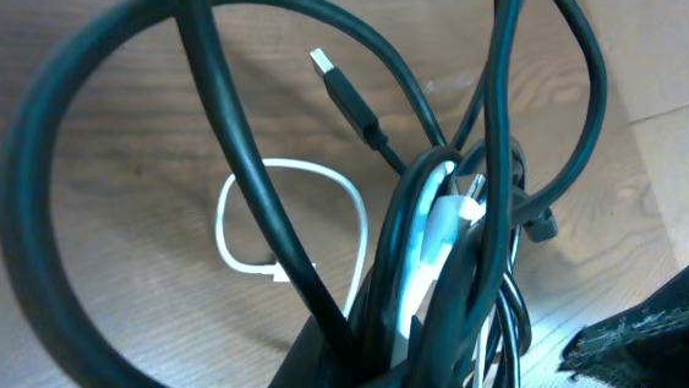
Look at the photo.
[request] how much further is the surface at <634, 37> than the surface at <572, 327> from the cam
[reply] 23.0 centimetres
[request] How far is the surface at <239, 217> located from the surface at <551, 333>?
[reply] 37.6 centimetres
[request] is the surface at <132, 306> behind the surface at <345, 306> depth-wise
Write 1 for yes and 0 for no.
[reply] 0
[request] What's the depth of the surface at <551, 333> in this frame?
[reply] 43.5 centimetres
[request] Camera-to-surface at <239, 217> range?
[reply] 26.6 centimetres
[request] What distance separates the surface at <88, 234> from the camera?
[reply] 21.8 centimetres
